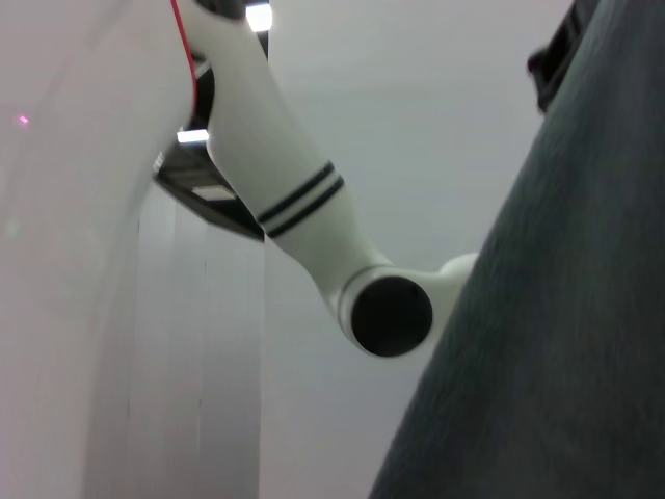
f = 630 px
In the comparison between the spot at pixel <102, 442> and the spot at pixel <309, 49>, the closer to the camera is the spot at pixel <309, 49>.
From the viewpoint of this photo, the spot at pixel <503, 86> is 0.74 m away.
The depth of the spot at pixel <214, 370> is 3.03 m.
Of the spot at pixel <363, 452> and the spot at pixel <250, 286>, the shallower in depth is the spot at pixel <363, 452>.
A straight line from the spot at pixel <99, 476> to the spot at pixel <309, 49> would be 2.10 m long.
The spot at pixel <99, 476> is at a depth of 2.38 m.
